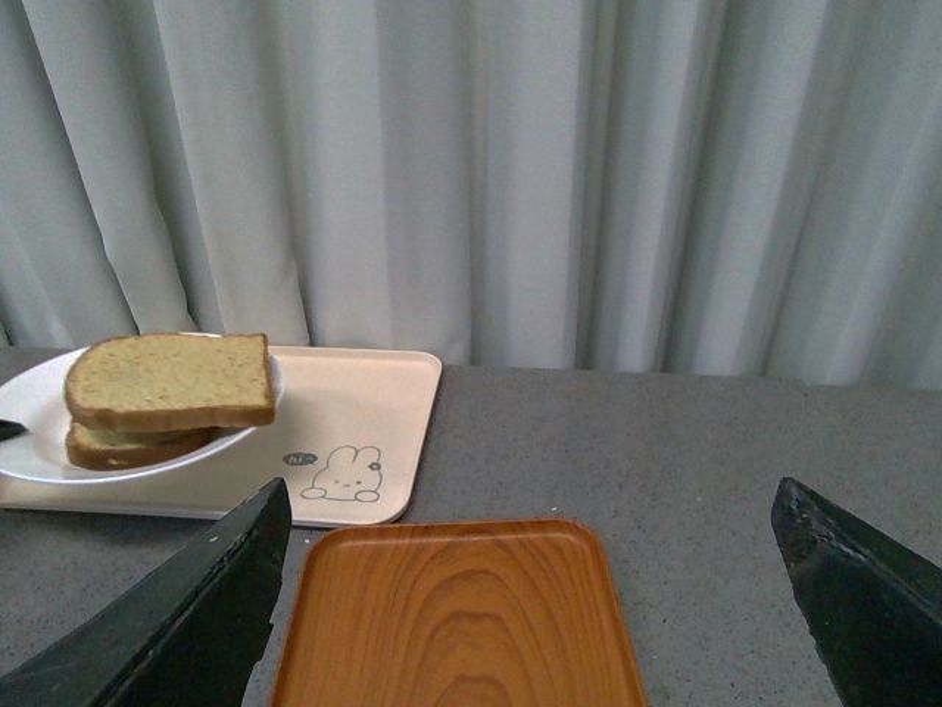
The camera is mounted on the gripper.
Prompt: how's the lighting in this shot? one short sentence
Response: it's soft and a bit dim, with no harsh glare.

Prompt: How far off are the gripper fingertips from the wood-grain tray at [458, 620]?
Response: 331 millimeters

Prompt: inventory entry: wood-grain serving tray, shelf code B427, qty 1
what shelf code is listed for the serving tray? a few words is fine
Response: shelf code B427

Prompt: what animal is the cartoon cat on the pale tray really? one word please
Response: rabbit

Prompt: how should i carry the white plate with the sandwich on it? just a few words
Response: keep it level

